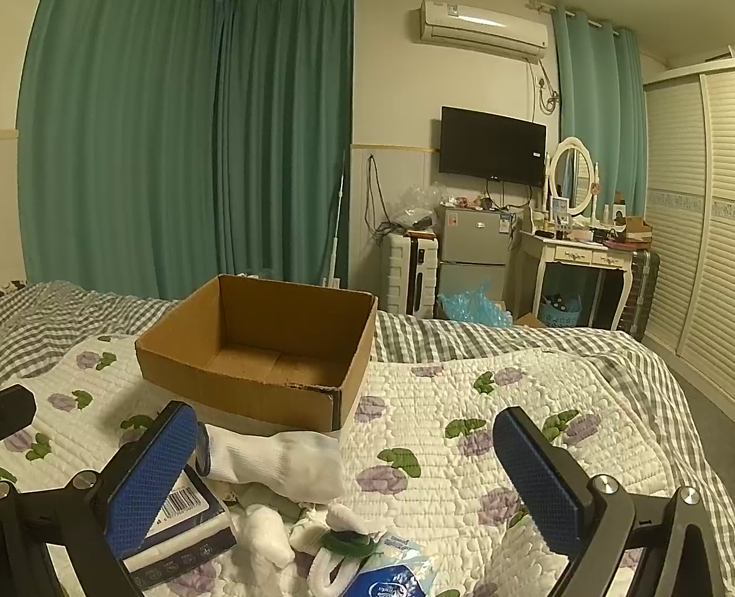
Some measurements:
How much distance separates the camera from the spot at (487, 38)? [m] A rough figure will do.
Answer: Its depth is about 1.7 m.
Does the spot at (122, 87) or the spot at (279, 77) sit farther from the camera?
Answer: The spot at (279, 77), I'd say.
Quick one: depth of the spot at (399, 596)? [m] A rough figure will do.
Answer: The camera is 0.2 m from the spot at (399, 596).
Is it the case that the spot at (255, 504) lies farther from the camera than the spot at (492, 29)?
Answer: no
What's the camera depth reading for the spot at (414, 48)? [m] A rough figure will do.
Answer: Somewhere near 1.9 m.
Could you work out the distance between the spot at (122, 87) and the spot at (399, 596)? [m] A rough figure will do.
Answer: Somewhere around 1.8 m.
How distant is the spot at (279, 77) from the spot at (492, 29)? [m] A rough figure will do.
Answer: About 1.4 m, straight-line.
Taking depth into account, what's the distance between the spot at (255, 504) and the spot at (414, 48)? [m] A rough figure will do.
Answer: Straight line: 2.4 m.
